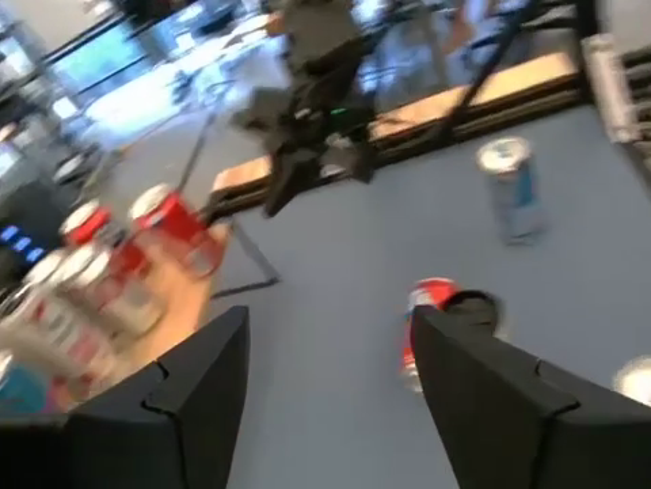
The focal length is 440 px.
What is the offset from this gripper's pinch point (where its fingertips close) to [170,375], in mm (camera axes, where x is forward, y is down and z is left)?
(-43, 1, 25)

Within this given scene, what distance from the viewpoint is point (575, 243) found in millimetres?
558

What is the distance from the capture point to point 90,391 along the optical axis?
44.8cm

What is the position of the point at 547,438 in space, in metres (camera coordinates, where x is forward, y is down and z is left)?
(0.059, 0.025, -0.029)

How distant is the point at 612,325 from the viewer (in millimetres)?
470

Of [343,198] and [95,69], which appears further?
[95,69]

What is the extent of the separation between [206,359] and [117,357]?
471mm

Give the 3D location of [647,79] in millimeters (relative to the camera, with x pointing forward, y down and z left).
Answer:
(725, -257, -500)

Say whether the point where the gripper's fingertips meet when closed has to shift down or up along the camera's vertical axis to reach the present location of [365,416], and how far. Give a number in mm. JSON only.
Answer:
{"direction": "down", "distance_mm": 177}

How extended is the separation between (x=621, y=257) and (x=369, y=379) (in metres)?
0.318

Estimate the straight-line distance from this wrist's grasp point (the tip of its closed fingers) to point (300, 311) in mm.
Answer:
566

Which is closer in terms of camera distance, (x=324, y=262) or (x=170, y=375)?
(x=170, y=375)

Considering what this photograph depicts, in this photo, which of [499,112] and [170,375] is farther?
[499,112]

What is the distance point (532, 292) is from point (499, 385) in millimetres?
513

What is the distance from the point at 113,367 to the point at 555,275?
52.1 centimetres

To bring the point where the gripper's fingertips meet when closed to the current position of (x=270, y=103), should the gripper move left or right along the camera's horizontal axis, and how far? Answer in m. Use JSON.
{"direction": "left", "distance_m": 0.057}

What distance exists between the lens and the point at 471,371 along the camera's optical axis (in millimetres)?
77

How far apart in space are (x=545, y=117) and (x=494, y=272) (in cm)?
33.2

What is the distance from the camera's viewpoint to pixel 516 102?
0.785 meters

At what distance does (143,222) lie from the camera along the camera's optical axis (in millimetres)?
510

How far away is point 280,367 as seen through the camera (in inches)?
23.91

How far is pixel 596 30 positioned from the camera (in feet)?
2.203

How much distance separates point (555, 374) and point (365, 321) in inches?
21.20

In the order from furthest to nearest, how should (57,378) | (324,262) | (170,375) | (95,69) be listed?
(95,69), (324,262), (57,378), (170,375)

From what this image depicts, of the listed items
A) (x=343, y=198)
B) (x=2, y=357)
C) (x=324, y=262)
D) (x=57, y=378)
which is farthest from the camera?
(x=343, y=198)

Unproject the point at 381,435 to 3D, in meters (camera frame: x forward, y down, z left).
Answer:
(0.484, 0.209, -0.061)

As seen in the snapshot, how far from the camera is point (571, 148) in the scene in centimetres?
67.3
